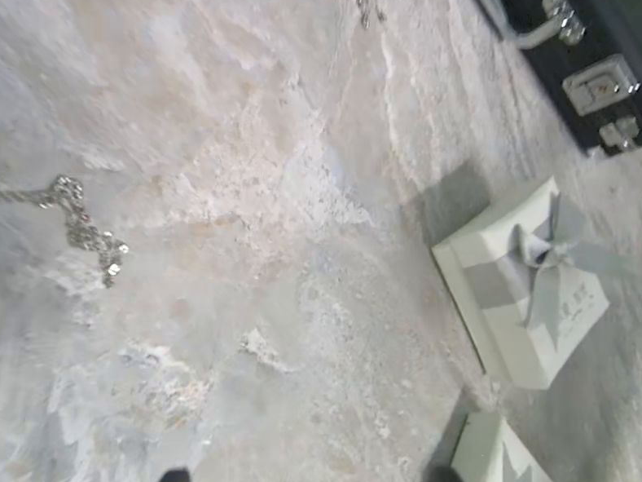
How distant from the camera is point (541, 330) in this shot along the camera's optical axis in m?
0.257

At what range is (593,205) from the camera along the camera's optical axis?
386 mm

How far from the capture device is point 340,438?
0.231 metres

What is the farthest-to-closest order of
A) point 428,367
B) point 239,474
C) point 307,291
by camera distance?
point 428,367 → point 307,291 → point 239,474

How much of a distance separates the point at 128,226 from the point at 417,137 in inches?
6.47

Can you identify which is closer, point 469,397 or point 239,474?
point 239,474

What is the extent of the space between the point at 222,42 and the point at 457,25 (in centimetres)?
17.4

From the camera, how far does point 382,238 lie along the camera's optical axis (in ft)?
0.873

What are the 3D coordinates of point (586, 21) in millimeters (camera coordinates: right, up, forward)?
(167, 130, 337)

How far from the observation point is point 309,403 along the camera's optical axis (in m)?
0.226

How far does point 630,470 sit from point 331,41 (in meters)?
0.290

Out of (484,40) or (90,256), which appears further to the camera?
(484,40)

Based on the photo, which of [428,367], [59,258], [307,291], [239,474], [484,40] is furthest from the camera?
[484,40]

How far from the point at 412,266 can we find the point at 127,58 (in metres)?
0.158

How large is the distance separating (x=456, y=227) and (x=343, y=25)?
11.8 centimetres

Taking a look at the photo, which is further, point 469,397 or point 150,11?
point 469,397

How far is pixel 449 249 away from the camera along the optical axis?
267 mm

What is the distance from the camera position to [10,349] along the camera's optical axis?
170 mm

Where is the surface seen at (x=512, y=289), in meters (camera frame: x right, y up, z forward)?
(0.086, -0.019, 0.254)

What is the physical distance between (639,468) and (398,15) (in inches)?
11.41

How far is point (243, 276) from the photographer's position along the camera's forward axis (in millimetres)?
220

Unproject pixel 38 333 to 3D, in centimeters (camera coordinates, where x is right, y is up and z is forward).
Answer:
(-8.9, -2.7, 17.5)

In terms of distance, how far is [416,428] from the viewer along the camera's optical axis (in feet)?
0.837
